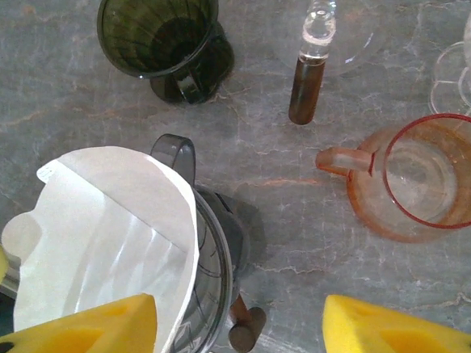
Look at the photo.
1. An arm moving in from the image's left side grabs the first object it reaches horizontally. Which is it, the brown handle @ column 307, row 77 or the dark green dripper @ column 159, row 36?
the dark green dripper
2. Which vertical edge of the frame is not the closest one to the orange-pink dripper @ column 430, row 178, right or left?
left
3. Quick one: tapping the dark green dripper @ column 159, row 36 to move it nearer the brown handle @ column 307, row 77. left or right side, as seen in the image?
left
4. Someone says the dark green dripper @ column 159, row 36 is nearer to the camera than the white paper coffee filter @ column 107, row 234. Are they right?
no
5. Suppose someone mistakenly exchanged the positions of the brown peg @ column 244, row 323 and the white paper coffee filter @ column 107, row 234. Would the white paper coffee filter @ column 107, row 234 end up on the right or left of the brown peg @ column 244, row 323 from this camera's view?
right
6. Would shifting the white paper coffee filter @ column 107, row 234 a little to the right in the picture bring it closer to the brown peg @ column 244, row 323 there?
yes
